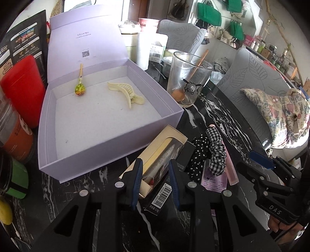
what is distance between the cream hair clip at (126,93) and the open lilac box at (108,155)
I'd say 14.1 cm.
Where along the depth axis is the purple card at (213,181), counting from the camera?
15.6 cm from the camera.
Estimate the camera's range to the polka-dot scrunchie at (197,153).
It's 17.6 cm away.
Next, the distance between the polka-dot scrunchie at (197,153) and the black barcoded box at (161,195).
Best guess: 8.7 cm.
